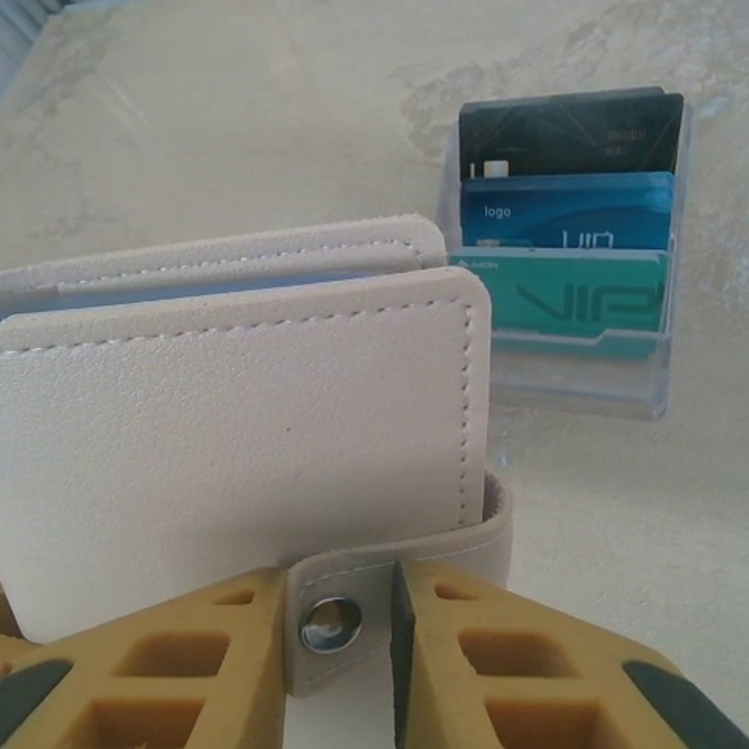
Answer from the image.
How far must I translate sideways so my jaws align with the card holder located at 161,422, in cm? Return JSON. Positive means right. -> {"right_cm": -2.3}
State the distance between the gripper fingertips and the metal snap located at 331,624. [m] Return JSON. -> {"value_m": 0.006}
